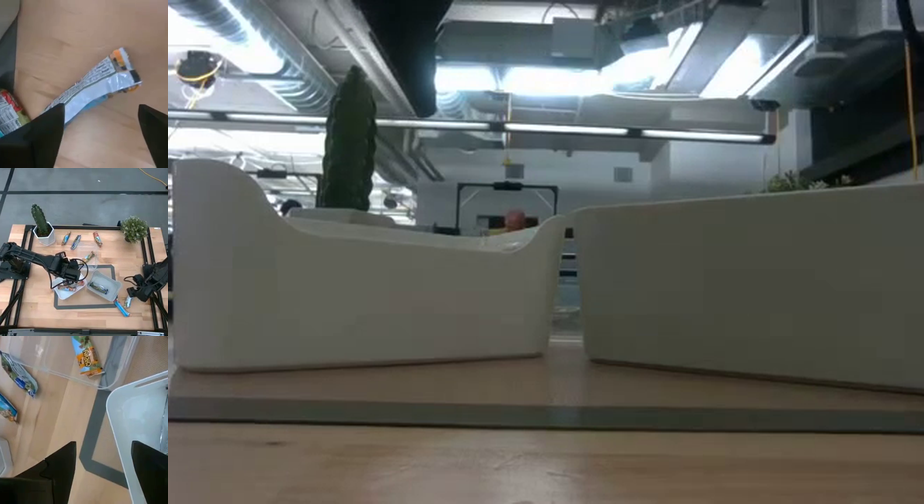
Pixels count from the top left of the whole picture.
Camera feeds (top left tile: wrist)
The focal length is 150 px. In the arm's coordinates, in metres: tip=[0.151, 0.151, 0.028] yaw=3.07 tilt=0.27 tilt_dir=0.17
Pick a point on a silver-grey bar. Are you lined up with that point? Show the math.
Silver-grey bar: at (94, 88)
Going straight down, the gripper lands at: (108, 95)
Gap right in the image: about -0.011 m
Gap up in the image: about 0.004 m
Image right, in the arm's axes = (cos(yaw), sin(yaw)) = (cos(3.07), sin(3.07)) = (-0.997, 0.072)
Image up, in the arm's axes = (-sin(yaw), cos(yaw)) = (-0.072, -0.997)
Move = gap right * image right + gap up * image up = -0.011 * (-0.997, 0.072) + 0.004 * (-0.072, -0.997) = (0.011, -0.005) m
Target = tip + move = (0.151, 0.151) + (0.011, -0.005) = (0.162, 0.146) m
Distance to move = sqrt(0.011^2 + (-0.005)^2) = 0.012 m
Lined up (within 0.02 m)? 0.012 < 0.02, so yes
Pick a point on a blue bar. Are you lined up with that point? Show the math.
Blue bar: at (2, 112)
Going straight down, the gripper lands at: (108, 95)
Gap right in the image: about -0.112 m
Gap up in the image: about -0.033 m
Image right, in the arm's axes = (cos(yaw), sin(yaw)) = (cos(3.07), sin(3.07)) = (-0.997, 0.072)
Image up, in the arm's axes = (-sin(yaw), cos(yaw)) = (-0.072, -0.997)
Move = gap right * image right + gap up * image up = -0.112 * (-0.997, 0.072) + (-0.033) * (-0.072, -0.997) = (0.114, 0.025) m
Target = tip + move = (0.151, 0.151) + (0.114, 0.025) = (0.265, 0.176) m
Distance to move = sqrt(0.114^2 + 0.025^2) = 0.117 m
Lined up (within 0.02 m)? 0.117 >= 0.02, so no
